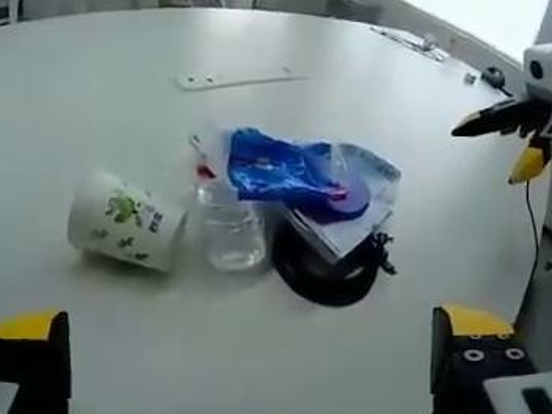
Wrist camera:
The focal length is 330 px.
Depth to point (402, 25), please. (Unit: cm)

It's roughly 228.2 centimeters from the lens.

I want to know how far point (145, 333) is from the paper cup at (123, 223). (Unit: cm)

Somewhere around 8.5 centimeters.

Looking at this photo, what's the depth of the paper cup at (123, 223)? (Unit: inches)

8.8 inches.

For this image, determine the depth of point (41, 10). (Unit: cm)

Its depth is about 70.4 centimeters.

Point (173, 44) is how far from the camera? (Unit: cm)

Close to 65.8 centimeters.

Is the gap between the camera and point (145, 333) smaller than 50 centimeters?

yes

